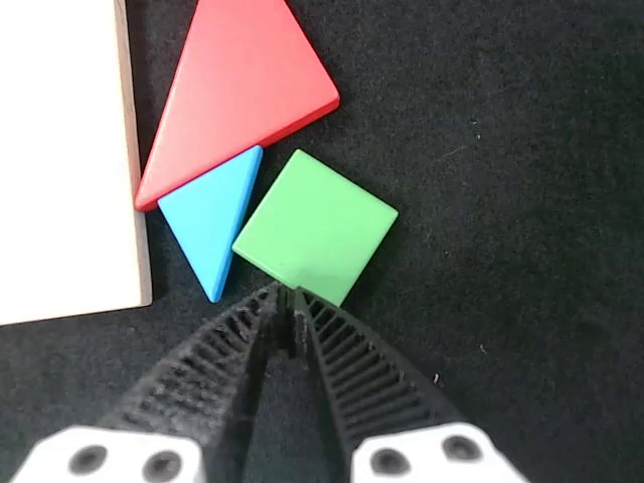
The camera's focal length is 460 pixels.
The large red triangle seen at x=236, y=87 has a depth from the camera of 13 cm.
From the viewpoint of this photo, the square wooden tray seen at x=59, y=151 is 14 cm away.
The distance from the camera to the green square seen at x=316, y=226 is 13 cm.
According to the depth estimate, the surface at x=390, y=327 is 14 cm from the camera.
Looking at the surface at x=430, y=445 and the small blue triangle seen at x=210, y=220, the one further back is the small blue triangle seen at x=210, y=220.
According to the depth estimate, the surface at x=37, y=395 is 14 cm from the camera.
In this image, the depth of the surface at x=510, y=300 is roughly 14 cm.
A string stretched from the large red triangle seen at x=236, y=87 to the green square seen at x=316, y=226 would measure 5 cm.
